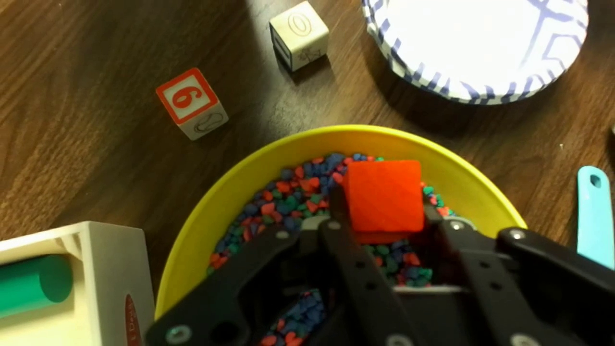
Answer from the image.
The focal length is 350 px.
Query: What's the 3D distance the white plate at (480, 43) to the pale box at (118, 269) in centimeters? Just the number.
Result: 28.0
Query: Range to the pale box at (118, 269) in centimeters? Just the number.
Result: 18.9
Query: What depth would a depth sensor at the camera report for the orange block at (384, 192) in centimeters? Just the number.
Result: 14.4
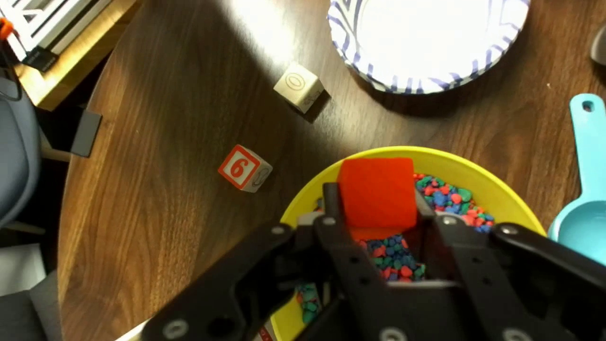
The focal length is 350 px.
Query: What's the 3D distance the surface at (424, 258) to the orange block at (378, 190) in centimeters? Just the number.
Result: 3.4
Query: Range to the orange block at (378, 190) in centimeters? Just the number.
Result: 15.0
Query: What depth would a depth sensor at the camera report for the surface at (353, 19) in centimeters? Just the number.
Result: 30.0
